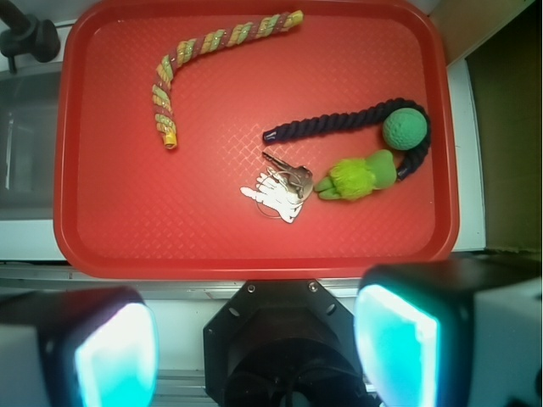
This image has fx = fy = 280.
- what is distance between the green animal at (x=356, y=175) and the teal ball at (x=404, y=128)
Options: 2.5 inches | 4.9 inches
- 2.5 inches
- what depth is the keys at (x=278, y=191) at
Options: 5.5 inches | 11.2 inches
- 11.2 inches
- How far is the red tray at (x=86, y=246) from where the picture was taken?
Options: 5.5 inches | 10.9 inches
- 10.9 inches
